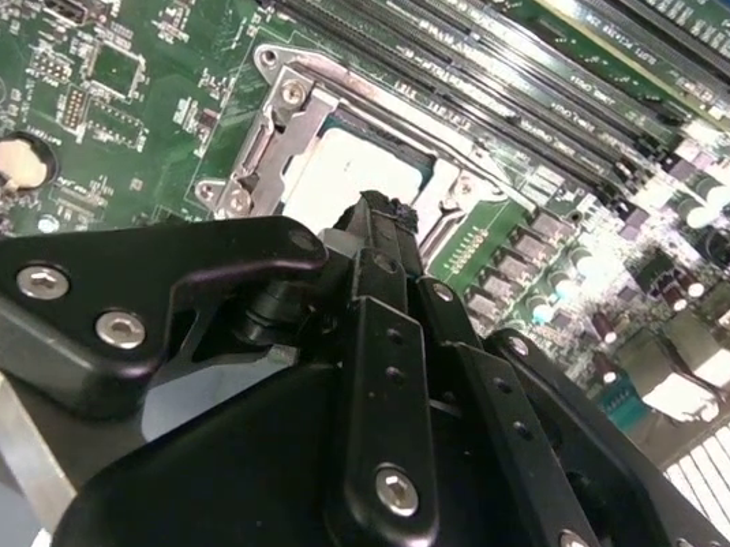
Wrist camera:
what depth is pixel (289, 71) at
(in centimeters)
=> around 17.5cm
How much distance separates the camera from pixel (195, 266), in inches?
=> around 3.4in
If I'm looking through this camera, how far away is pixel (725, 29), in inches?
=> around 6.7in
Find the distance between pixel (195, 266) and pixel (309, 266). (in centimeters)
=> around 2.5cm
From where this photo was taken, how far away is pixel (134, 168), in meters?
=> around 0.200m
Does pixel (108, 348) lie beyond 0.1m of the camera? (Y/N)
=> N
